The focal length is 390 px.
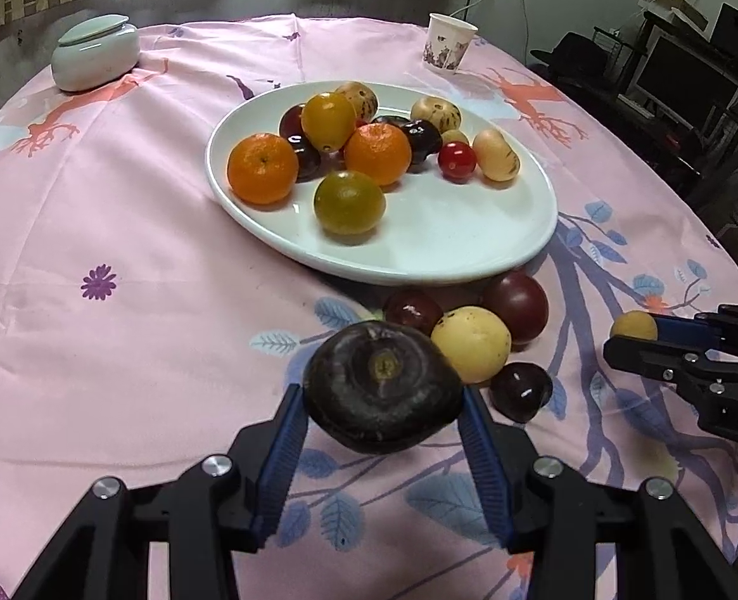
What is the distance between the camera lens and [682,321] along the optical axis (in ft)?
0.524

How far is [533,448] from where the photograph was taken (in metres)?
0.085

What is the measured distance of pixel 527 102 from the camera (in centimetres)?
44.9

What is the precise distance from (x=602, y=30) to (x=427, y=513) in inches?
66.21

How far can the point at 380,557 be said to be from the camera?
0.429ft

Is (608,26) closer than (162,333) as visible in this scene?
No

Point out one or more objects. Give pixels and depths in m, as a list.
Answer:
- white plate [445, 246]: 0.243 m

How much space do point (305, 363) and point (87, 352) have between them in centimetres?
11.8

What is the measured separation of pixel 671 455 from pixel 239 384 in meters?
0.246

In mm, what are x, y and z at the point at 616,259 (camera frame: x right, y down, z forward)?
(207, -33, 279)

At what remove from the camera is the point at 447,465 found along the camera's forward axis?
15.9cm

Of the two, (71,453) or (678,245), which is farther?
(678,245)

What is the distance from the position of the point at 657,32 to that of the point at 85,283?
183.5 cm

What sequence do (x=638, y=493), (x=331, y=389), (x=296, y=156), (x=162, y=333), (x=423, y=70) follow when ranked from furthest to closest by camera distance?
(x=423, y=70), (x=296, y=156), (x=162, y=333), (x=331, y=389), (x=638, y=493)

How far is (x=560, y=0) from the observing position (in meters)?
0.999

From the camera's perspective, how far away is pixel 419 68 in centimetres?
48.1

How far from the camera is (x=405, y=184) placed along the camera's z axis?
281 mm

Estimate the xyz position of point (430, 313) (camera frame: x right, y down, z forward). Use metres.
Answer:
(0.030, 0.006, 0.188)
